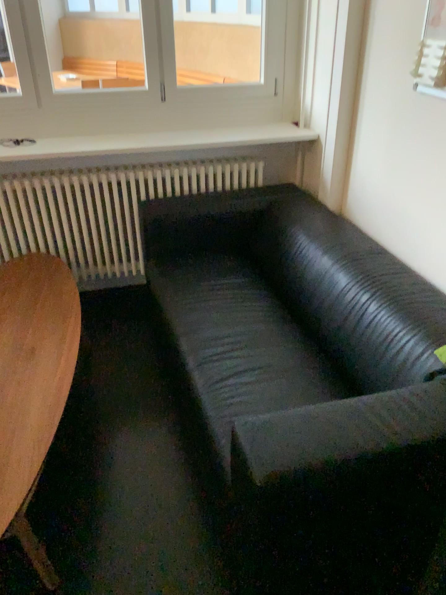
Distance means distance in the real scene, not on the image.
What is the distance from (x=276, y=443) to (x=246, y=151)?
79.8 inches

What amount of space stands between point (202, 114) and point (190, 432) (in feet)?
5.76

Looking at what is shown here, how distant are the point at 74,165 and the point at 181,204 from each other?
62cm

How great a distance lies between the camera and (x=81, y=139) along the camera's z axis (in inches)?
98.7

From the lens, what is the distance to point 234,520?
136cm

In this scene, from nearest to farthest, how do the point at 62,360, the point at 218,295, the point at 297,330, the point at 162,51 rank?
the point at 62,360 → the point at 297,330 → the point at 218,295 → the point at 162,51

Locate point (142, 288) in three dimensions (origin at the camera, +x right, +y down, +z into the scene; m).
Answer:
(-0.48, -0.02, 2.96)

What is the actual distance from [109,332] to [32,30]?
58.4 inches

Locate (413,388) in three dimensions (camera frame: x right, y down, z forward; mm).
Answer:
(486, 247, 1255)

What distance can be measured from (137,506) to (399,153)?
1574mm

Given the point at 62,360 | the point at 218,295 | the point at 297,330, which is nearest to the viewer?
the point at 62,360

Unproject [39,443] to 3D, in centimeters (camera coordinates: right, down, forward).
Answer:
(-53, 45, 145)

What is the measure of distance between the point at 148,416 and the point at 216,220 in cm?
101

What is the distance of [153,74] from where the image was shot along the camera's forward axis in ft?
8.38

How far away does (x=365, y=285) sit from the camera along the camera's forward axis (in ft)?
5.63

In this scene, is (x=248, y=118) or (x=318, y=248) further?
(x=248, y=118)

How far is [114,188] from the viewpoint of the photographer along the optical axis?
2615mm

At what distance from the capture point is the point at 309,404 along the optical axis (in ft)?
5.01

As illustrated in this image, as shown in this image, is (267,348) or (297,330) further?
(297,330)

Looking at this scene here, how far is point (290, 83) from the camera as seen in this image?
2621 millimetres

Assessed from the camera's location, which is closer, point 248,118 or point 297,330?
point 297,330

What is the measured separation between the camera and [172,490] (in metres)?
1.75

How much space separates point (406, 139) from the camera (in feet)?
5.82
